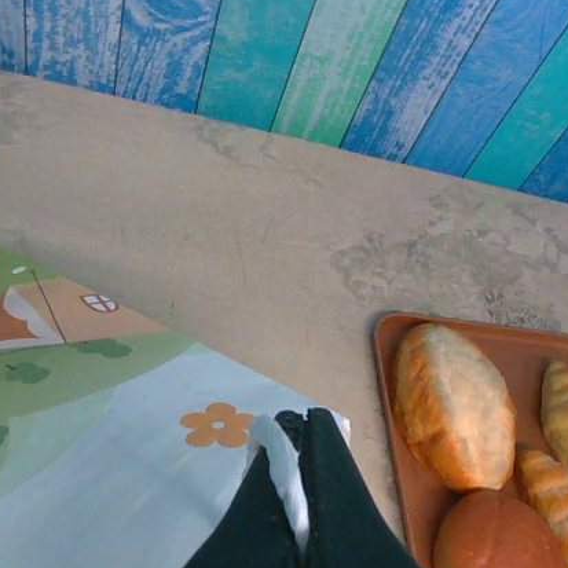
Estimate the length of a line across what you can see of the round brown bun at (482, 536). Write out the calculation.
Actual size ≈ 8.2 cm
Edges: (438, 536), (553, 536)
Apparent size = 553 - 438 = 115 px
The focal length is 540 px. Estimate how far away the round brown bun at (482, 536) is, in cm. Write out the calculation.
Distance = focal length * actual size / apparent size = 540 * 8.2 / 115 = 38.5 cm
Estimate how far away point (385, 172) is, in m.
0.677
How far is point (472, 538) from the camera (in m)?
0.365
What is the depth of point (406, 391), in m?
0.439
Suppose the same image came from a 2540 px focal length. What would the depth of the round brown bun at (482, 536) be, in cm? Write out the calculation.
Distance = focal length * actual size / apparent size = 2540 * 8.2 / 115 = 181.1 cm
